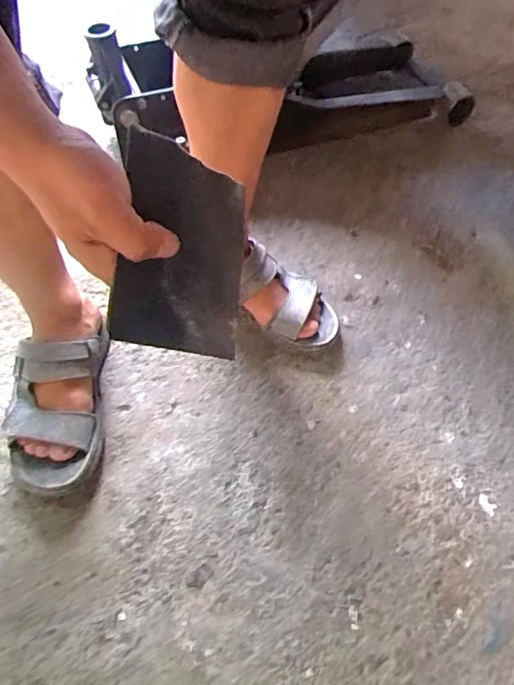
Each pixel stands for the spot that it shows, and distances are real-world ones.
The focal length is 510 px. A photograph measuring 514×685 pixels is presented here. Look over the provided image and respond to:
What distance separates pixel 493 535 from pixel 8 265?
0.618 metres

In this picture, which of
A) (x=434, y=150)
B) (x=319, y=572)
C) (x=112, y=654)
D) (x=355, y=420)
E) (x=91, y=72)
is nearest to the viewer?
(x=112, y=654)

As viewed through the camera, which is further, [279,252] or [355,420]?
[279,252]

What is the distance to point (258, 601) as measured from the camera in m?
0.533

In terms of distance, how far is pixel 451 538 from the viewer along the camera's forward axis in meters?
0.578

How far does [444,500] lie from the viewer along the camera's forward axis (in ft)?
1.973

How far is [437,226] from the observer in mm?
892

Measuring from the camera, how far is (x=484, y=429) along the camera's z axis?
2.165ft

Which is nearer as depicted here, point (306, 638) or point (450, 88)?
point (306, 638)

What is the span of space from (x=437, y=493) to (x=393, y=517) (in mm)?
64

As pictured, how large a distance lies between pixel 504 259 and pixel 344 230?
275 mm

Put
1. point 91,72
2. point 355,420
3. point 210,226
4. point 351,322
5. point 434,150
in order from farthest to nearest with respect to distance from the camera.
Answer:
point 434,150
point 91,72
point 351,322
point 355,420
point 210,226

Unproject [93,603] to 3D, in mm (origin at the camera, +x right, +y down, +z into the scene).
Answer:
(-168, 269, 521)

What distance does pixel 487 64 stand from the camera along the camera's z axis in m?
1.258

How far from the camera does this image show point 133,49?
0.885m

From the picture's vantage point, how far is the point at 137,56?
0.881 m

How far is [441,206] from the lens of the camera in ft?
3.037

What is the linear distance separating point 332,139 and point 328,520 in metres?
0.747

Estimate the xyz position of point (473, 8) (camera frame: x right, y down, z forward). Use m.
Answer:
(0.611, -0.942, 1.427)

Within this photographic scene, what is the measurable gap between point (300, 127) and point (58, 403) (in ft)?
2.366

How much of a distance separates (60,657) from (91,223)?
442mm

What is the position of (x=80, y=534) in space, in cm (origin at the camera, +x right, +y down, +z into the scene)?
(-19.6, 21.3, 56.4)
